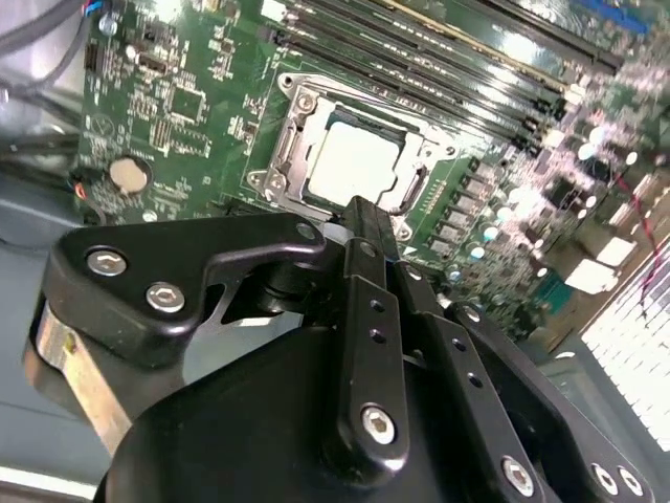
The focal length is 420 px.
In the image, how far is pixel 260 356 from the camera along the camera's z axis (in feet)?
0.245

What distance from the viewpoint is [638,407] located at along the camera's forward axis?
20.0 cm

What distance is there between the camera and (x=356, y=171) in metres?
0.224

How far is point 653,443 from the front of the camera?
0.614ft

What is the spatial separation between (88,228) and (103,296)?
18 millimetres

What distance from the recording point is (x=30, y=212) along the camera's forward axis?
0.779 feet

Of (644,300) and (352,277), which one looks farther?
(644,300)

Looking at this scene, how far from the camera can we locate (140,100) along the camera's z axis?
0.701 ft

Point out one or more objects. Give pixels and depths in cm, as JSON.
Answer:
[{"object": "cpu", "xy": [355, 166], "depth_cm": 22.2}]

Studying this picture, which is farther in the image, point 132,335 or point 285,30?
point 285,30

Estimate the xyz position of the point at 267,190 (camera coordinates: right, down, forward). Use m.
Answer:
(-0.037, -0.033, 0.234)

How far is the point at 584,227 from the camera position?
0.245 meters

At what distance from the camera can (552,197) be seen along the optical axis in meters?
0.240

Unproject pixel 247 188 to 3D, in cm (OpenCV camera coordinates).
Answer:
(-4.9, -3.5, 23.8)

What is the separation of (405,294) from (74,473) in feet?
0.397

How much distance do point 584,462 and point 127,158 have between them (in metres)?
0.234

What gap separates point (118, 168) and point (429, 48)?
174 millimetres

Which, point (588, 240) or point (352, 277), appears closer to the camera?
point (352, 277)
